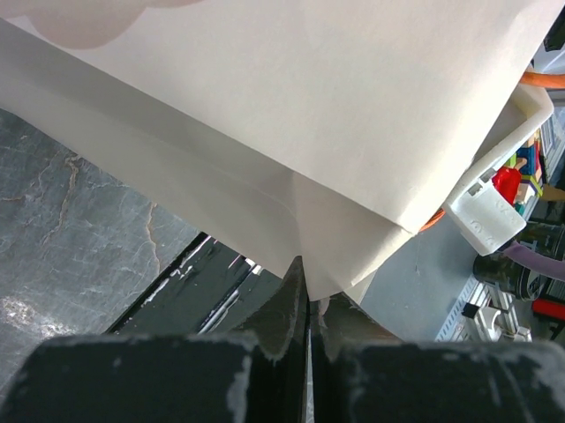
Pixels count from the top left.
Input: Need depth of pixel (461, 304) from the camera.
A: 70.5 cm
B: 122.9 cm
Output: A
Input: Need depth of pixel (76, 242) from the camera.
A: 16.3 cm
B: 28.9 cm
Output: B
Input: Need depth of pixel (419, 247) from the camera.
A: 104.5 cm
B: 57.9 cm
Output: B
Input: Need depth of pixel (161, 36) from the camera.
A: 18.4 cm
B: 8.4 cm
Output: B
Input: Need depth of pixel (380, 69) from the camera.
A: 13.2 cm
B: 8.1 cm
Output: B
